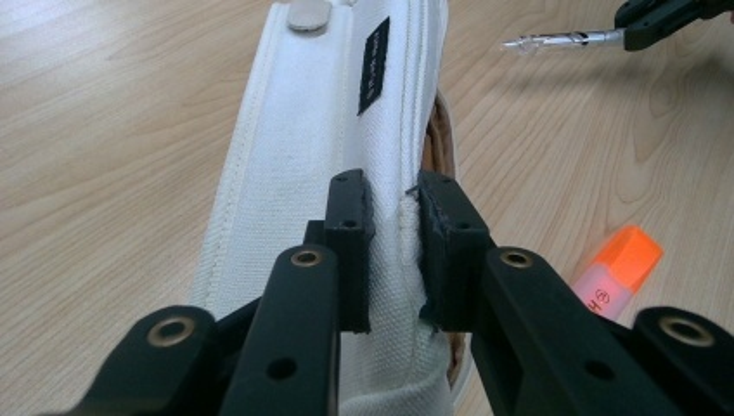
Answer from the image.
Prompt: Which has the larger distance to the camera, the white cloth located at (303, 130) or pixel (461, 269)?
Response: The more distant is the white cloth located at (303, 130).

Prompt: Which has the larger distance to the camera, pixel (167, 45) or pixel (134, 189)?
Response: The more distant is pixel (167, 45).

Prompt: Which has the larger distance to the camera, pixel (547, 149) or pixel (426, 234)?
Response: The more distant is pixel (547, 149).

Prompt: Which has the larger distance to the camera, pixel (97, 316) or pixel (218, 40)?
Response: The more distant is pixel (218, 40).

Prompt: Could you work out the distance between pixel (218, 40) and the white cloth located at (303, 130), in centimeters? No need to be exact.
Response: Just about 10 cm.

